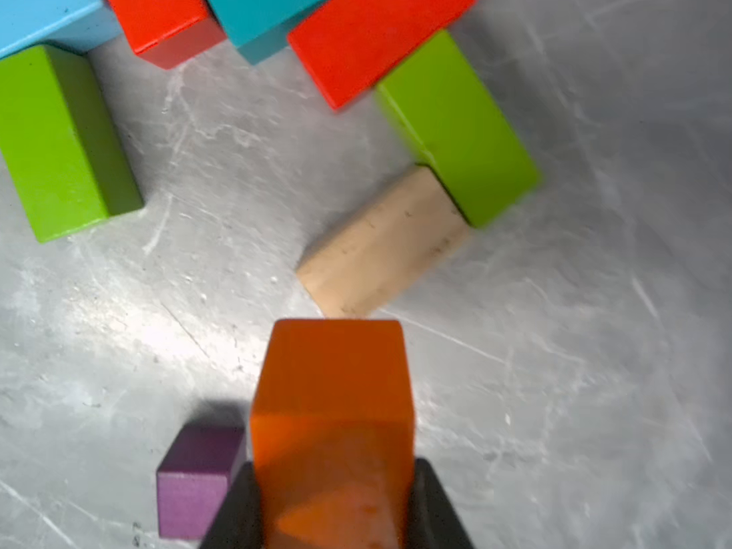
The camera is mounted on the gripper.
Q1. Any idea how far pixel <474, 357> is from pixel <434, 51>, in centimetres? Just the number.
A1. 12.2

Q2. For this image, determine the depth of pixel <434, 51>. [centimetres] Just the number.
A2. 15.4

Q3. Distance of pixel <492, 293> from the lens, in centimetres? Just the number.
A3. 20.4

Q4. Give me the depth of pixel <474, 357>. [centimetres] Just the number.
A4. 21.0

Q5. Depth of pixel <49, 486> from the viewer, in centimetres? Just the number.
A5. 20.7

Q6. Where along the depth axis is pixel <449, 236>, counting from the camera, in centimetres? Just the number.
A6. 16.8

Q7. How far is pixel <310, 271> from where the picture was taken, in centimetres? Just the number.
A7. 16.7

